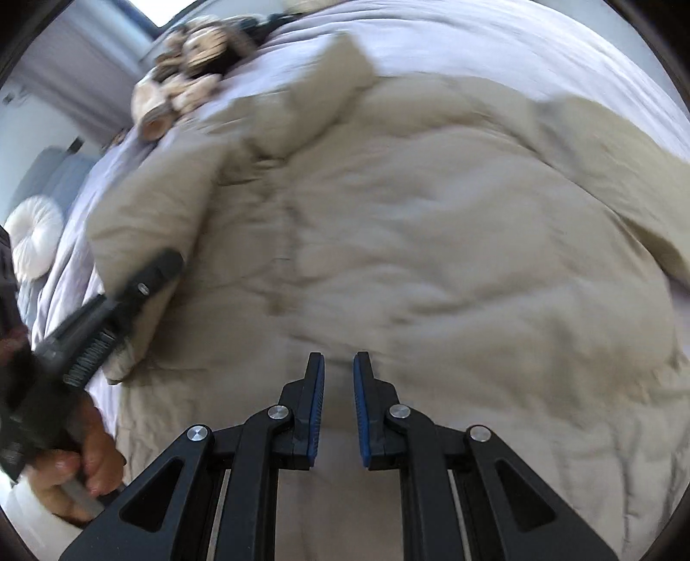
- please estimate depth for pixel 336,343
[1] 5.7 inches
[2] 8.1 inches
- 1
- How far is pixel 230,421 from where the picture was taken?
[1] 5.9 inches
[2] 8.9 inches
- 1
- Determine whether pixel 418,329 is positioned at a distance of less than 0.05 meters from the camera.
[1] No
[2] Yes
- 1
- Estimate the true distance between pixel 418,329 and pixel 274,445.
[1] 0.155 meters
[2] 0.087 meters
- 2
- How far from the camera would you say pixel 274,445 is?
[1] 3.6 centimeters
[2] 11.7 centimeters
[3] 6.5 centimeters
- 3
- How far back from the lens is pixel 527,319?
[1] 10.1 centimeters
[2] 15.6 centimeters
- 1
